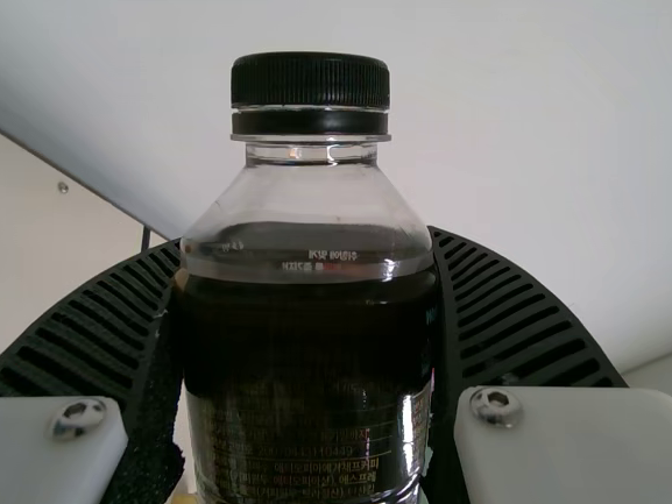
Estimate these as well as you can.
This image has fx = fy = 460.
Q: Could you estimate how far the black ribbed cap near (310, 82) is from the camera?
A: 9.3 centimeters.
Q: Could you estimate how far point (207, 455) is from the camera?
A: 10.2 centimeters.
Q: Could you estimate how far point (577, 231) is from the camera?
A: 73.4 centimeters.
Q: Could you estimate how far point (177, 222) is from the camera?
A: 75.8 centimeters.
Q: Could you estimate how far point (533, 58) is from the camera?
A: 47.7 centimeters.
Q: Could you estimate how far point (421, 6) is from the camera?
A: 42.6 centimeters.
